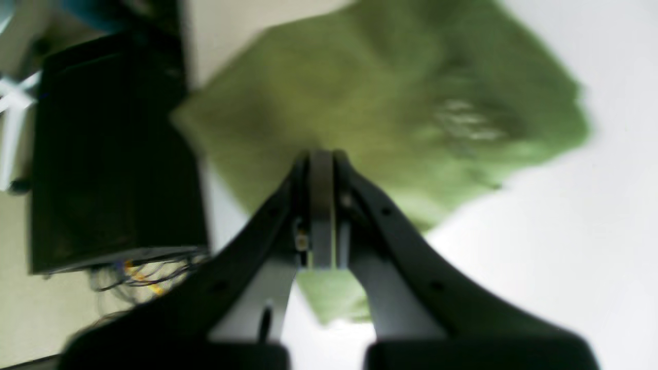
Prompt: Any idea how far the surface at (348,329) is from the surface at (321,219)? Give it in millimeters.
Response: 136 millimeters

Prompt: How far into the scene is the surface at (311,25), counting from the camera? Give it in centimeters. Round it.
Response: 22 centimeters

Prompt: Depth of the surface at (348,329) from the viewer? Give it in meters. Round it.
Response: 0.19 meters

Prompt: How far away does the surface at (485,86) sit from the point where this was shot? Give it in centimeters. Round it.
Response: 19 centimeters

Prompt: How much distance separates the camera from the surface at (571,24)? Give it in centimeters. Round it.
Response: 22 centimeters

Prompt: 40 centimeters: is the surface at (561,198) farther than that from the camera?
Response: no

